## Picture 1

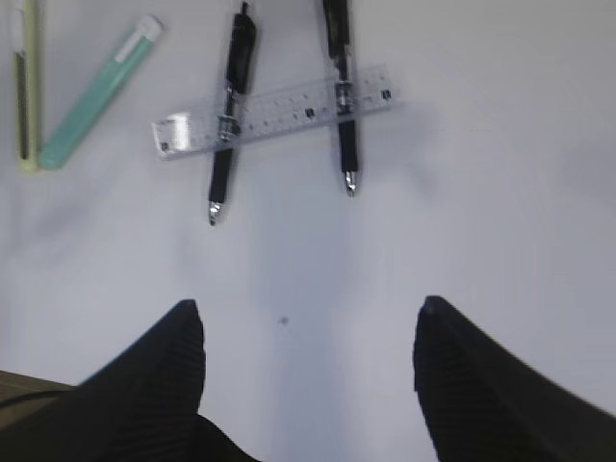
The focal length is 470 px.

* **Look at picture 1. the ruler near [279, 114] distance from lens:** 30.8cm
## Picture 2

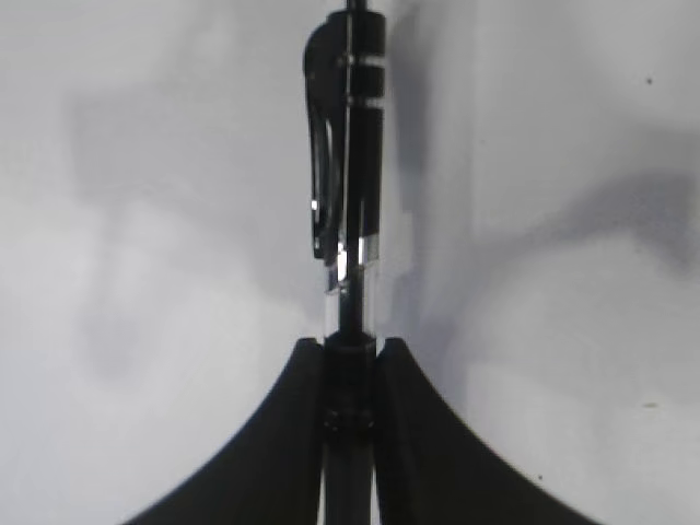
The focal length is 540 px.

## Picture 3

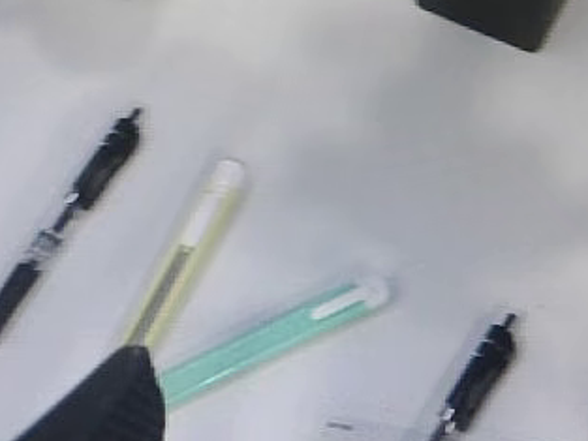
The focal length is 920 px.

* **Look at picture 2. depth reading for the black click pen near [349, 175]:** 10.1cm
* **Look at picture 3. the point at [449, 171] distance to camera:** 45.9cm
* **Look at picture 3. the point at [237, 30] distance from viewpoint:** 50.5cm
